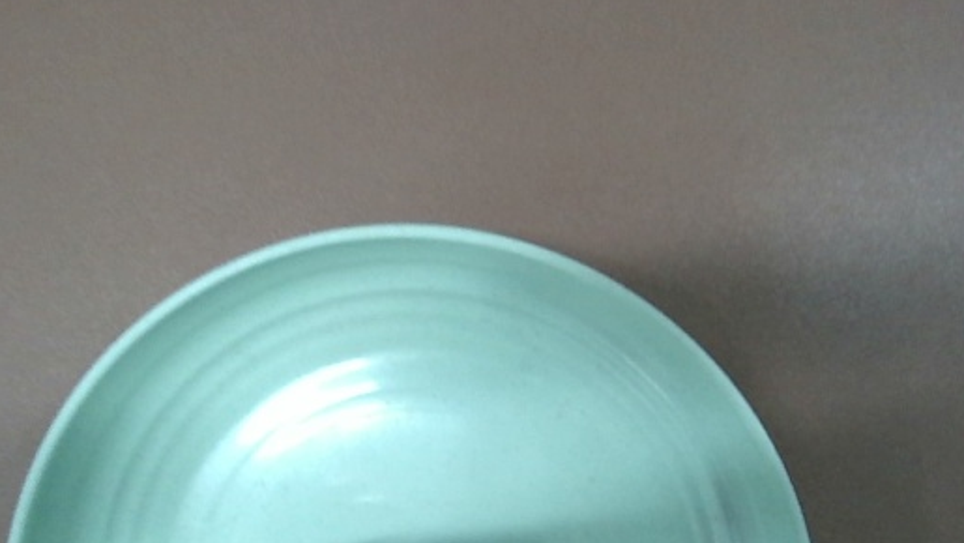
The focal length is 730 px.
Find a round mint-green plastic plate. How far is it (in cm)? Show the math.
Position in the image: (362, 399)
Edge pixels: (15, 522), (802, 522)
Size in the image = 802 − 15 = 787 px
Actual size ≈ 19.0 cm
Distance = focal length × actual size ÷ size in the image = 730 × 19.0 ÷ 787 = 17.6 cm
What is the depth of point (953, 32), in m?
0.188
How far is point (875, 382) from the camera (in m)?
0.194
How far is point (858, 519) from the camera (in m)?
0.197
